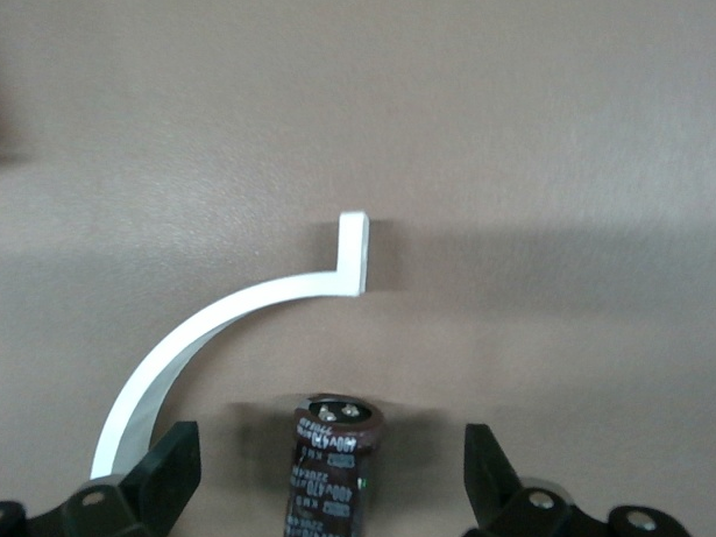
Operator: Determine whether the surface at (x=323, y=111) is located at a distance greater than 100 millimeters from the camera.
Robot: Yes.
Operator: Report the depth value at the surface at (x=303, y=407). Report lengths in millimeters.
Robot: 151 millimeters.
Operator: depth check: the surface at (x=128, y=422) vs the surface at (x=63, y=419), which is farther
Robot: The surface at (x=63, y=419).
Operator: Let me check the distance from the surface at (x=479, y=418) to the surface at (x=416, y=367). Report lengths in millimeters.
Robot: 29 millimeters.
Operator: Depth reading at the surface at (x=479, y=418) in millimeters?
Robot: 161 millimeters.
